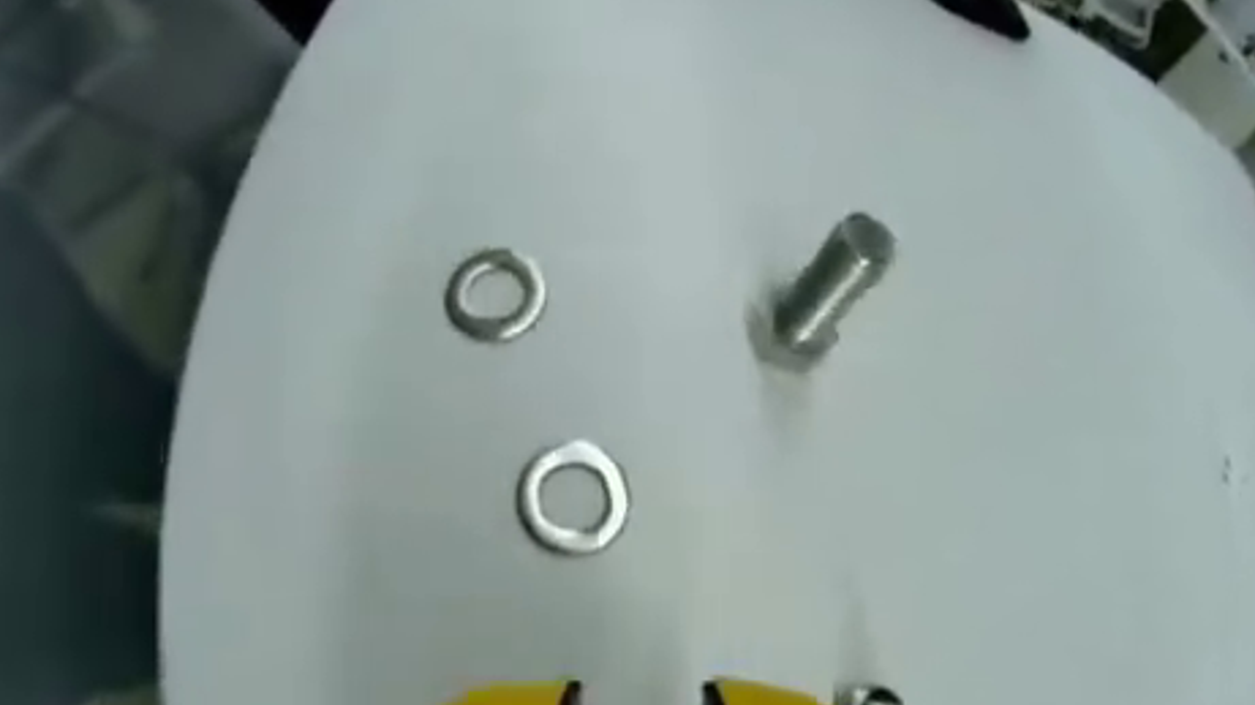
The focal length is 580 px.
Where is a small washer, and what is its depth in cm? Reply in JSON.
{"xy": [578, 453], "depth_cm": 18.4}
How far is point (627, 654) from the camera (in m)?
0.17
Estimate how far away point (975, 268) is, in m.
0.23
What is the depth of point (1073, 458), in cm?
20.7
